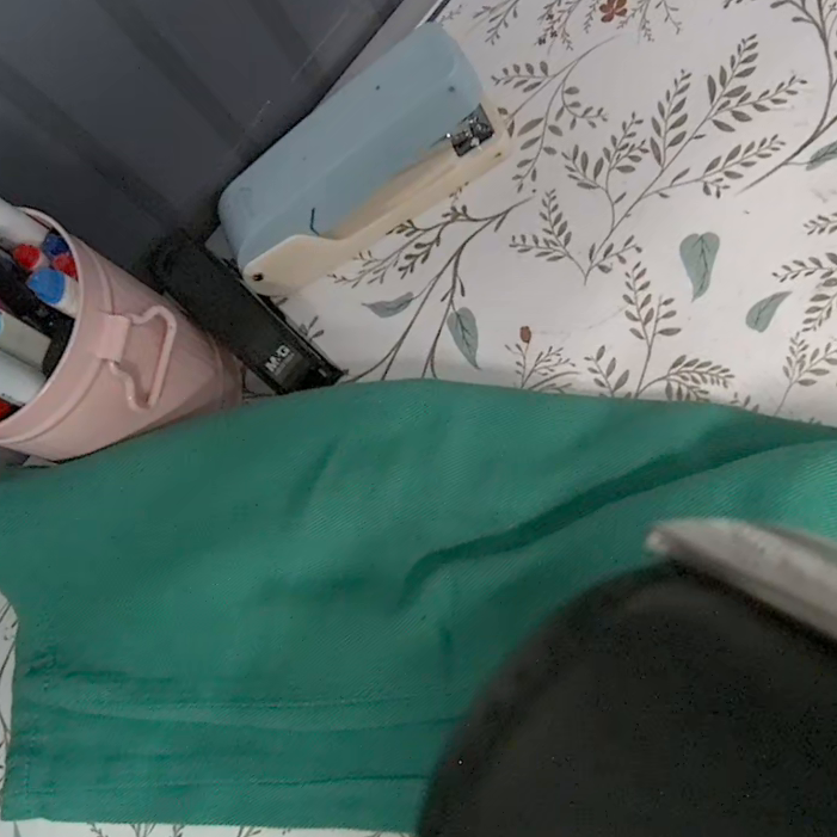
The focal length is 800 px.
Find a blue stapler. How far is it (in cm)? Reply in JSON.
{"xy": [401, 136], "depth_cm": 37.7}
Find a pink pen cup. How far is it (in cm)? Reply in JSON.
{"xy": [147, 370], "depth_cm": 35.5}
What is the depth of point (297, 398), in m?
0.37
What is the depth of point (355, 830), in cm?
36.1
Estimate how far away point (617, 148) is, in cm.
40.3
